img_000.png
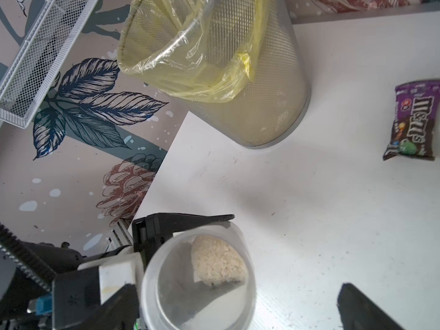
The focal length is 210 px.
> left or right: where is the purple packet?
Right
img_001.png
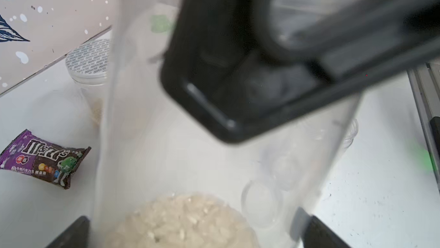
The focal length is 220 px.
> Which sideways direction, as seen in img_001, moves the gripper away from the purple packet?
Right
